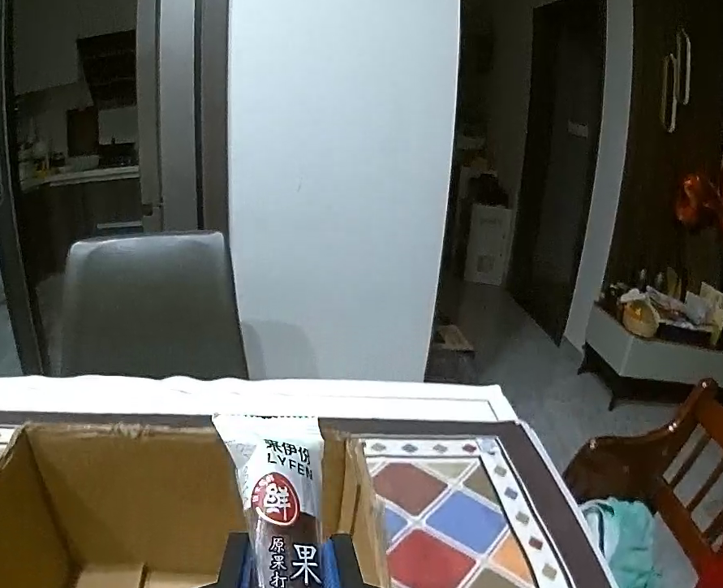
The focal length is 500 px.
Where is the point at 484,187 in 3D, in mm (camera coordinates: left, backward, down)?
(-915, -3600, -815)

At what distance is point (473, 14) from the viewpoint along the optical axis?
3442mm

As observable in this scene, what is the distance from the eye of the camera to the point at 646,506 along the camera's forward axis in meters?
0.67

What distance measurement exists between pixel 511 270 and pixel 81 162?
323.2cm

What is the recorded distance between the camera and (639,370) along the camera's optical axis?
2.06 meters

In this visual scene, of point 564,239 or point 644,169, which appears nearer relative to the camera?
point 644,169

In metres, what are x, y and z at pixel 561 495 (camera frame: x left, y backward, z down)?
(-0.225, -0.484, 0.204)

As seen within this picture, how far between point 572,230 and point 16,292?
2.75m

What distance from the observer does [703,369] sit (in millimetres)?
2093

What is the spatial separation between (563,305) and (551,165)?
0.94 metres

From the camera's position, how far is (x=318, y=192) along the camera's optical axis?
133.5cm

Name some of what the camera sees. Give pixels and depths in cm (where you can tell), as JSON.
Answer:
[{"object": "cardboard box", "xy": [54, 504], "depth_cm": 29.7}, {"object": "wooden chair", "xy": [720, 504]}]

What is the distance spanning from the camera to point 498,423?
2.017 ft

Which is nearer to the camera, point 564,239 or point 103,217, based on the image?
point 564,239

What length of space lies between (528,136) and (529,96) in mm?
292

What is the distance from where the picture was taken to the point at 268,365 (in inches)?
58.69

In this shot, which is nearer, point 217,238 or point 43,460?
point 43,460

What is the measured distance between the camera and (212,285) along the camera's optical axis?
102.0 centimetres
